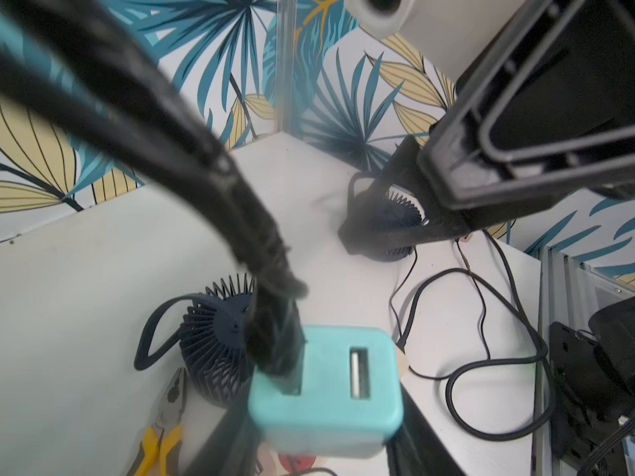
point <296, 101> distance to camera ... 764 millimeters
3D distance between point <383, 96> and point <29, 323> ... 706 millimeters
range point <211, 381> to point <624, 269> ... 754 millimeters
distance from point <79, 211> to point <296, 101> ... 563 millimeters
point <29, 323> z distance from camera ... 320 millimeters
